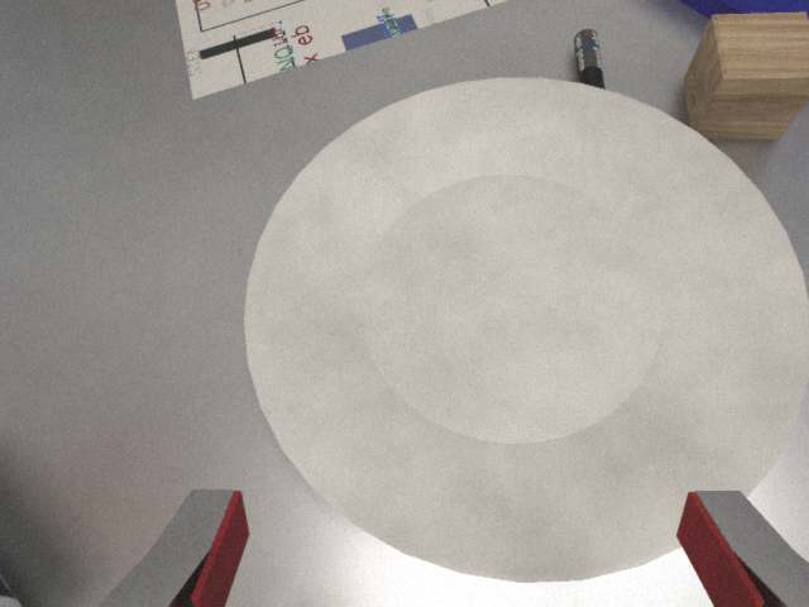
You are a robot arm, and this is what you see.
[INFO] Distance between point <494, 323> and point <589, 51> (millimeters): 183mm
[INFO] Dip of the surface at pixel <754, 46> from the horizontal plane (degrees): 0 degrees
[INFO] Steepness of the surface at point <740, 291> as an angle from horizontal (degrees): 21 degrees
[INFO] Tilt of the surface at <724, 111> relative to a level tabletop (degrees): 90 degrees
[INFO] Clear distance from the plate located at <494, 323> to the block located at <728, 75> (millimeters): 14mm
